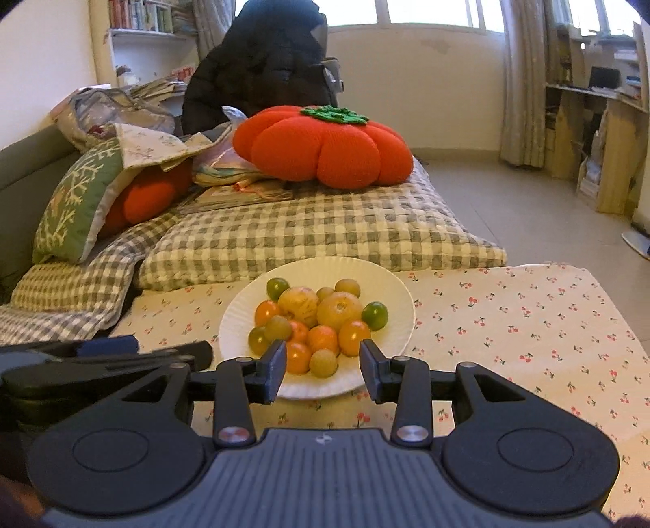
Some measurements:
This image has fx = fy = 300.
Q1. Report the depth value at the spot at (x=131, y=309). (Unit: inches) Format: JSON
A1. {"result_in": 17.5}

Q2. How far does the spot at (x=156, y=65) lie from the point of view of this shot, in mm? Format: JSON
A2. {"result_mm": 1455}

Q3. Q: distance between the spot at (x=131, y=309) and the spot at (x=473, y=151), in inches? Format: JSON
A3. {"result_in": 95.4}

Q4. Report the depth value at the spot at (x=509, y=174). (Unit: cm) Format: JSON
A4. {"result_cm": 176.3}

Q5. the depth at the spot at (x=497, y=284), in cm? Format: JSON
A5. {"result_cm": 37.6}

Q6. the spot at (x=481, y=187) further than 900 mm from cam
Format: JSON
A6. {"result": true}

